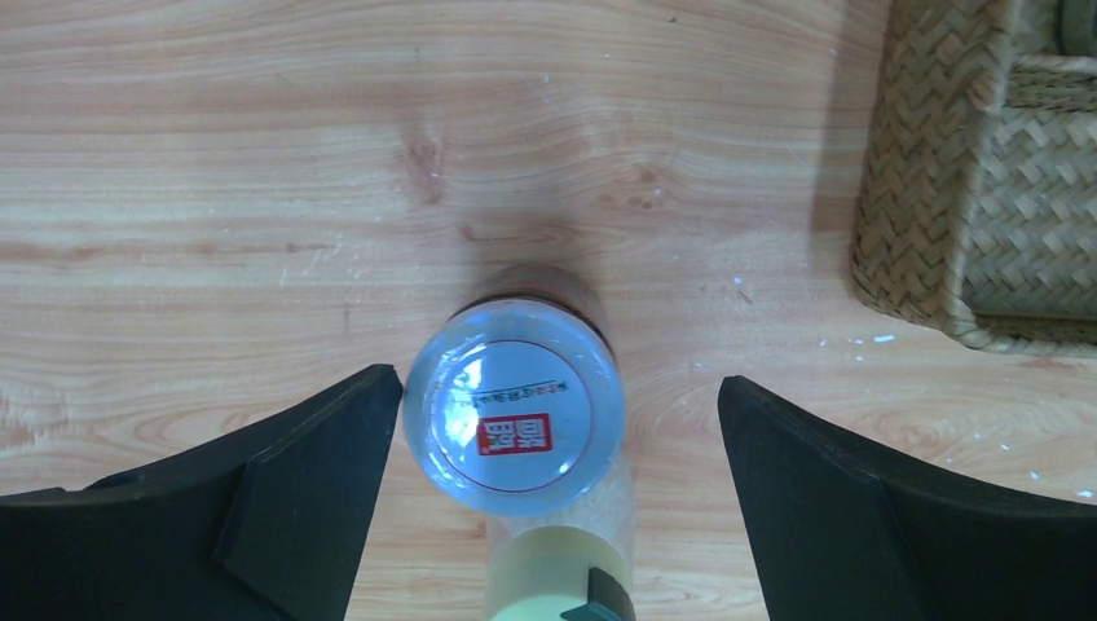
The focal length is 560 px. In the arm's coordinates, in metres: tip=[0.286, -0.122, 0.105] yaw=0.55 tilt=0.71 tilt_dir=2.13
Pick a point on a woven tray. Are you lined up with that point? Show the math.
Woven tray: pixel (946, 236)
Spot straight below the gripper: (555, 385)
Error right in the picture ≈ 0.123 m
Error up in the picture ≈ 0.040 m
Picture right, in the arm's axes = (cos(yaw), sin(yaw)) = (cos(0.55), sin(0.55)) = (0.853, 0.523)
Picture up, in the arm's axes = (-sin(yaw), cos(yaw)) = (-0.523, 0.853)
Move = error right · picture right + error up · picture up = 0.123 · (0.853, 0.523) + 0.040 · (-0.523, 0.853) = (0.084, 0.098) m
New position = tip + move = (0.286, -0.122) + (0.084, 0.098) = (0.370, -0.024) m
Distance to move = √(0.084² + 0.098²) = 0.129 m
Lined up (within 0.02 m)? 0.129 ≥ 0.02, so no
